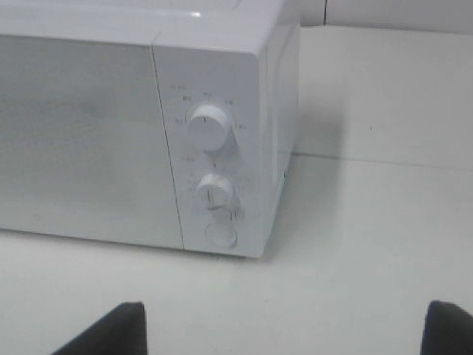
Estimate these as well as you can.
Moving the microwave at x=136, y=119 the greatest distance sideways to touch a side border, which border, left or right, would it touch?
right
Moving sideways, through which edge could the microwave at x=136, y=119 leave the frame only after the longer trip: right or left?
right
